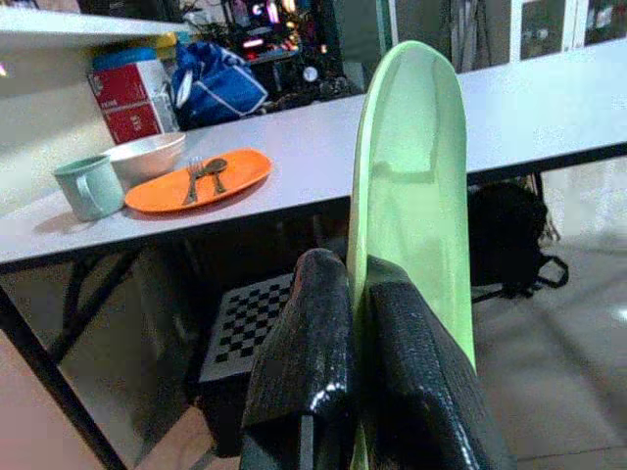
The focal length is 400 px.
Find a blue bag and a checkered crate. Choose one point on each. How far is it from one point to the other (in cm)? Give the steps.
Blue bag: at (225, 93), depth: about 115.4 cm
Checkered crate: at (251, 308), depth: about 107.6 cm
Difference across the image: about 61.5 cm
Depth difference = 115.4 - 107.6 = 7.8 cm
Distance = sqrt(difference across the image^2 + depth difference^2) = sqrt(61.5^2 + 7.8^2) = 62.0 cm
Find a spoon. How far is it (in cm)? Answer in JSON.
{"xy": [217, 165], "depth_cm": 65.3}
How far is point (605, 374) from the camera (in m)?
0.93
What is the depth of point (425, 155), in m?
0.17
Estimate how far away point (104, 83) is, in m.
1.08
